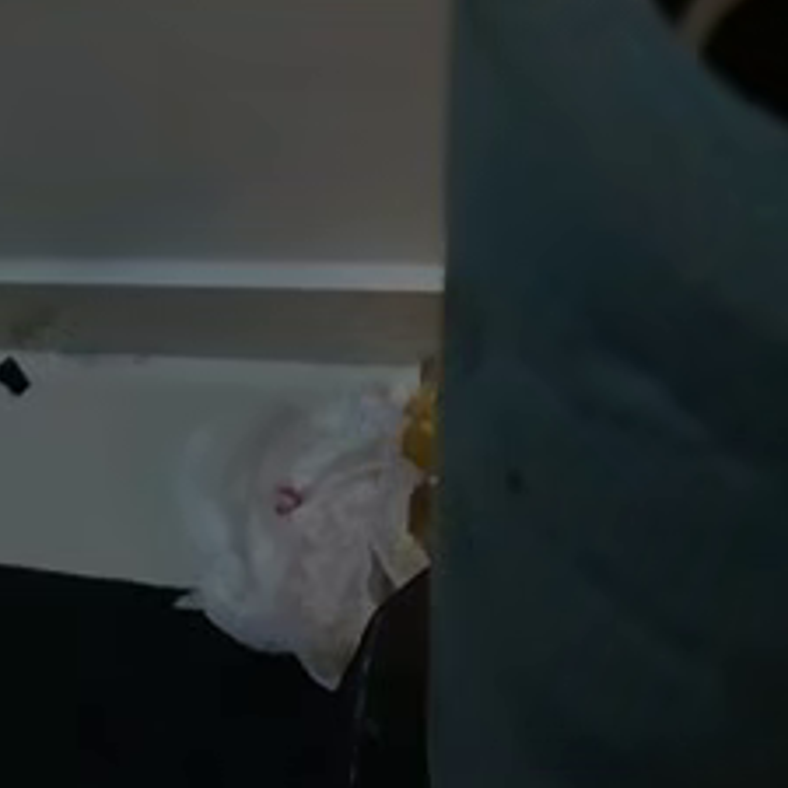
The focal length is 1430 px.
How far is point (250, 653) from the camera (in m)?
0.710
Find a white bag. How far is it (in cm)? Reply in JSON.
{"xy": [299, 506], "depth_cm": 68.0}
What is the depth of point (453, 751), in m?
0.061
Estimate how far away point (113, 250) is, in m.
0.733
